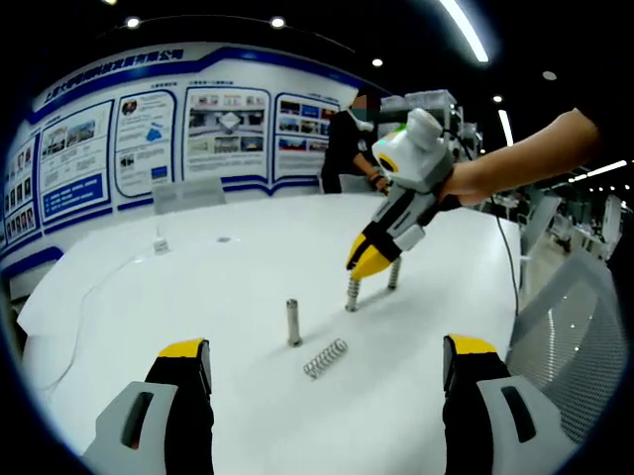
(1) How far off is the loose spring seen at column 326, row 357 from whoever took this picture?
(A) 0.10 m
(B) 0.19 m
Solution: (B)
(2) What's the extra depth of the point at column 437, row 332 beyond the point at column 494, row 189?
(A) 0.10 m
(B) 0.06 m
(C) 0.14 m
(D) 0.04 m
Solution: (D)
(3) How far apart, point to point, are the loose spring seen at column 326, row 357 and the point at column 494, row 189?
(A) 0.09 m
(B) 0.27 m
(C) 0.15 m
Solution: (B)
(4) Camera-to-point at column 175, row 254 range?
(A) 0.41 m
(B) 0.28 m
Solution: (A)
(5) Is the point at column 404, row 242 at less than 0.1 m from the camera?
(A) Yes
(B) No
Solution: (B)
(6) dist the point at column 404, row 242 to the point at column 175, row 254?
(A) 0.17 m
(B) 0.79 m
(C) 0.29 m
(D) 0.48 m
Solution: (D)
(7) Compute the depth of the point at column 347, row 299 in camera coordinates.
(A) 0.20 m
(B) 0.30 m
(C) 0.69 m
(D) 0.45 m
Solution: (B)
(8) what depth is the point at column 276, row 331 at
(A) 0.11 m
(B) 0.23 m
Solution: (B)
